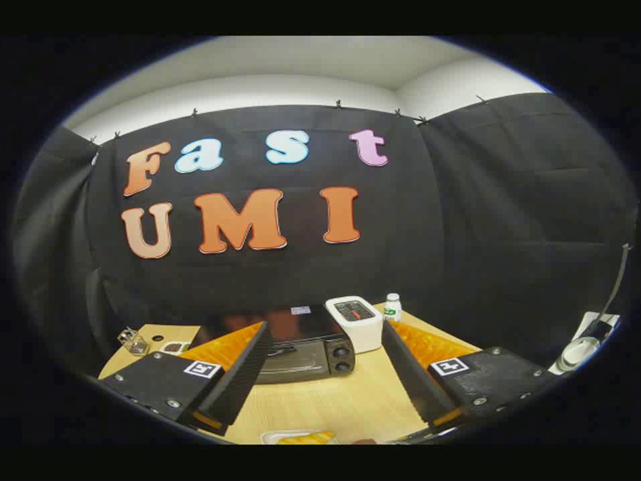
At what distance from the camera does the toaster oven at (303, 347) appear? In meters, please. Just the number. 0.403
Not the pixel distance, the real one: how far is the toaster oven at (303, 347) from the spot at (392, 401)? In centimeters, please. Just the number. 26.3
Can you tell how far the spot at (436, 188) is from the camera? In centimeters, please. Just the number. 98.9
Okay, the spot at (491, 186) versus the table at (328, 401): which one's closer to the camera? table at (328, 401)
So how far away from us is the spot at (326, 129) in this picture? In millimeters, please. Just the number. 880
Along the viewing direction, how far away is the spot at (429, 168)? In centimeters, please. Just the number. 98.4
